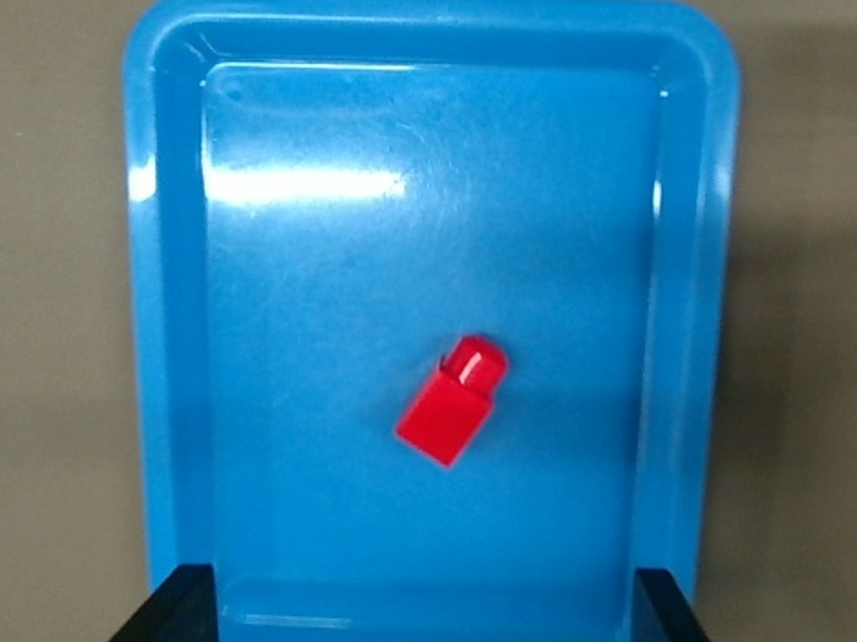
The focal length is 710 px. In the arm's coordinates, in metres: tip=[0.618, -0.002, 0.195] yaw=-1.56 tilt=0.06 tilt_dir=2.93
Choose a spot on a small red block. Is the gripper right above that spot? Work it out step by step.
Small red block: at (452, 406)
Going straight down, the gripper lands at: (449, 428)
Error right in the image ≈ 0.001 m
Error up in the image ≈ 0.010 m
Image right, in the arm's axes = (cos(yaw), sin(yaw)) = (cos(-1.56), sin(-1.56)) = (0.011, -1.000)
Image up, in the arm's axes = (-sin(yaw), cos(yaw)) = (1.000, 0.011)
Move = error right × image right + error up × image up = 0.001 × (0.011, -1.000) + 0.010 × (1.000, 0.011) = (0.010, -0.001) m
Target = tip + move = (0.618, -0.002) + (0.010, -0.001) = (0.628, -0.003) m
Length of the move = √(0.010² + (-0.001)²) = 0.010 m
Lined up (within 0.02 m)? 0.010 < 0.02, so yes
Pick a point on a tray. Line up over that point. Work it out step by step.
Tray: at (379, 178)
Going straight down, the gripper lands at: (449, 428)
Error right in the image ≈ -0.031 m
Error up in the image ≈ 0.114 m
Image right, in the arm's axes = (cos(yaw), sin(yaw)) = (cos(-1.56), sin(-1.56)) = (0.011, -1.000)
Image up, in the arm's axes = (-sin(yaw), cos(yaw)) = (1.000, 0.011)
Move = error right × image right + error up × image up = -0.031 × (0.011, -1.000) + 0.114 × (1.000, 0.011) = (0.114, 0.032) m
Target = tip + move = (0.618, -0.002) + (0.114, 0.032) = (0.732, 0.030) m
Length of the move = √(0.114² + 0.032²) = 0.118 m
Lined up already (within 0.02 m)? 0.118 ≥ 0.02, so no
